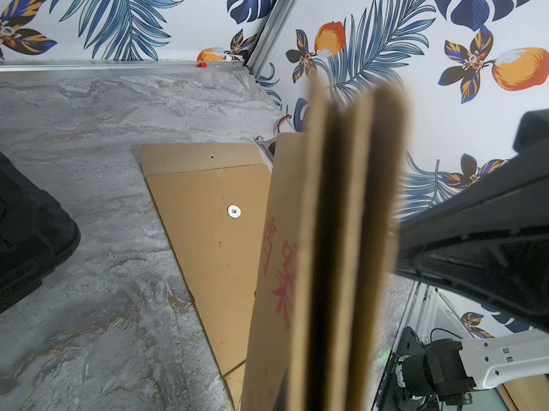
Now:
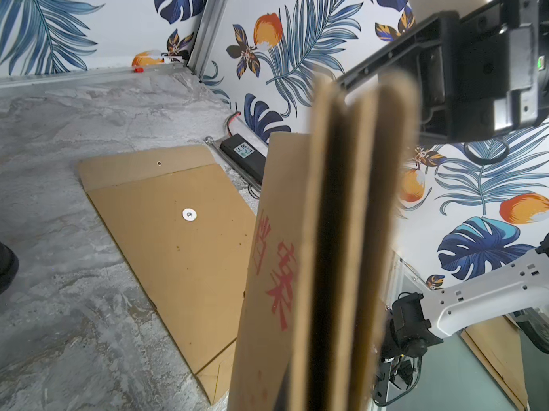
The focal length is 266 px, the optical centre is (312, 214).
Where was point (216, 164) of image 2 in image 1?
[263, 164]
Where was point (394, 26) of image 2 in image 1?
[466, 45]
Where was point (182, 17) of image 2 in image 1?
[249, 19]
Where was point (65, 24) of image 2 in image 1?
[147, 16]
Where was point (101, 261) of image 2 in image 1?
[150, 246]
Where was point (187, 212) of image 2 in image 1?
[232, 209]
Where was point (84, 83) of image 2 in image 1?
[154, 72]
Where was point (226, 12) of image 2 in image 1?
[291, 17]
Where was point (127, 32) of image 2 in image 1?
[198, 28]
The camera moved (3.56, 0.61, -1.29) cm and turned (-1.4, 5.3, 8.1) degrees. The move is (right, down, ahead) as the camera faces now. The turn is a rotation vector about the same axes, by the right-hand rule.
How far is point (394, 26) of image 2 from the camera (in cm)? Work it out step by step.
In image 1: (466, 45)
Lens distortion: small, but non-square pixels can throw off triangulation
Depth by eye ≈ 55.4 cm
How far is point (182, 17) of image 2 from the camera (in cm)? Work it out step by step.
In image 1: (249, 19)
Lens distortion: small, but non-square pixels can throw off triangulation
Depth by eye ≈ 64.8 cm
